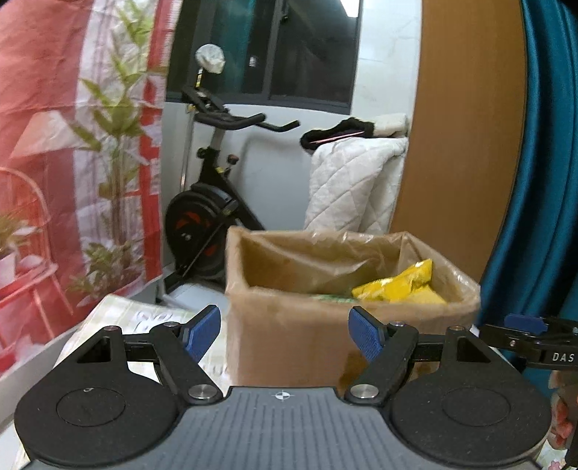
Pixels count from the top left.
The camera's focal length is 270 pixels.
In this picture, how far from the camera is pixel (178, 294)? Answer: 51.1 in
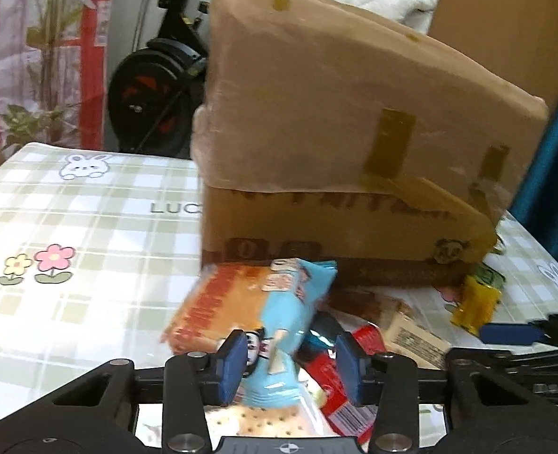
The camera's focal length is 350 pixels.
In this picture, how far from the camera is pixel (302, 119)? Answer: 8.2 in
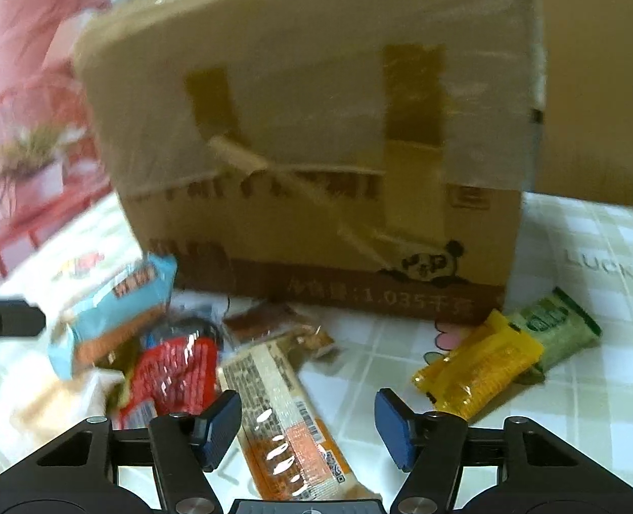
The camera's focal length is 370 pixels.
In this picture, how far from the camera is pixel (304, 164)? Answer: 8.4 in
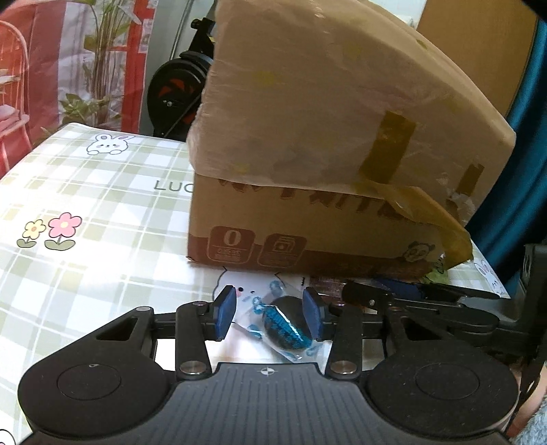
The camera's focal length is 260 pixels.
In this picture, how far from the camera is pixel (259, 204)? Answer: 6.7 in
